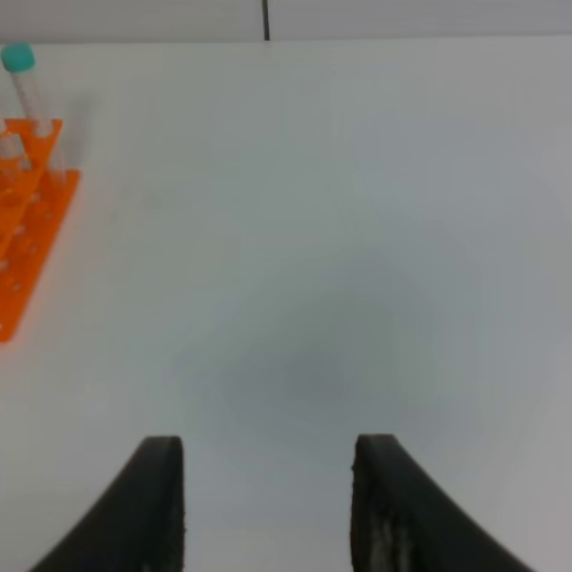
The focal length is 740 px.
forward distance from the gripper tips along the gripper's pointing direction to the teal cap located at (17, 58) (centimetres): 39.6
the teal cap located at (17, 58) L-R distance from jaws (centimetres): left by 14.3
